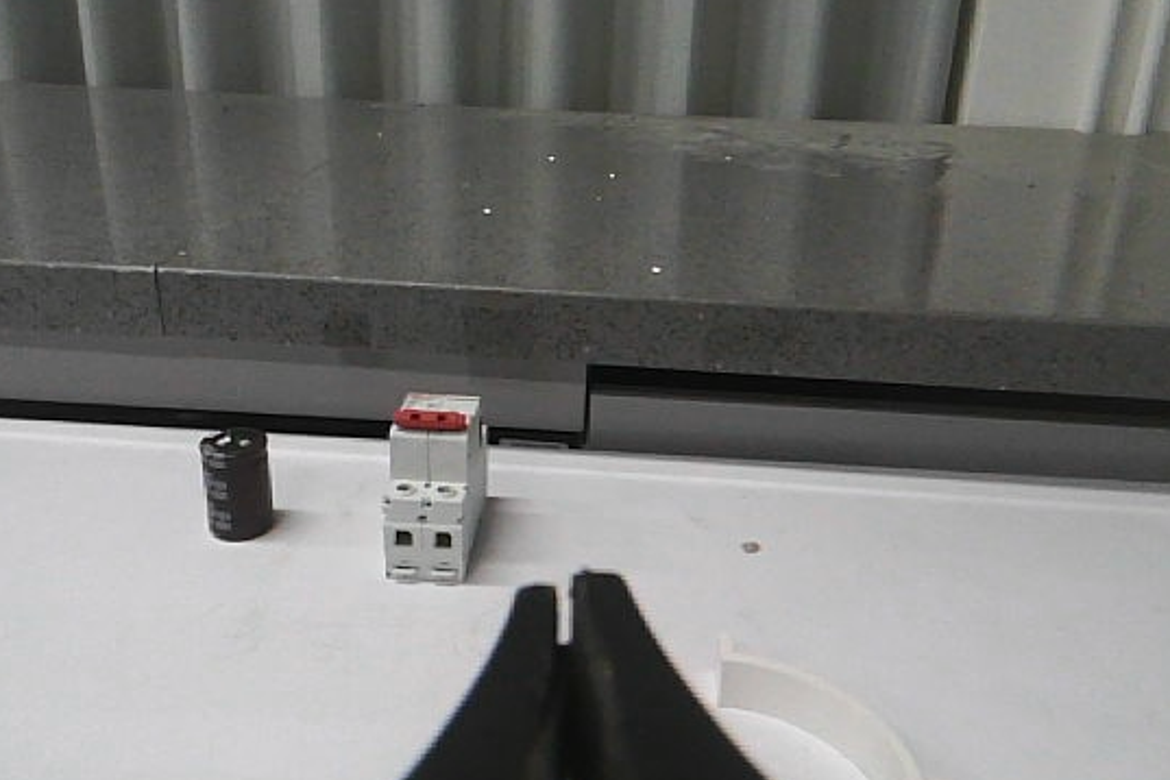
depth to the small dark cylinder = 492 mm
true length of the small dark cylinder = 53 mm
